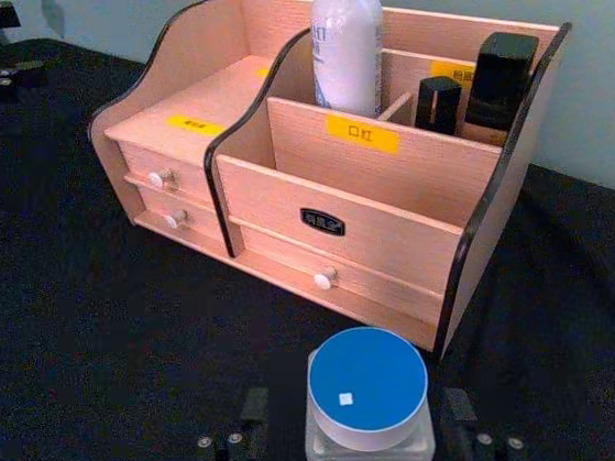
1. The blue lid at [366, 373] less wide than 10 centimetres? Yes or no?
yes
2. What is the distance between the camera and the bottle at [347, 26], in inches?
Somewhere near 9.8 inches.
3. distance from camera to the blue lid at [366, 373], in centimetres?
It's roughly 19.2 centimetres from the lens.
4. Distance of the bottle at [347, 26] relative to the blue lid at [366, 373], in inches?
7.7 inches or so.
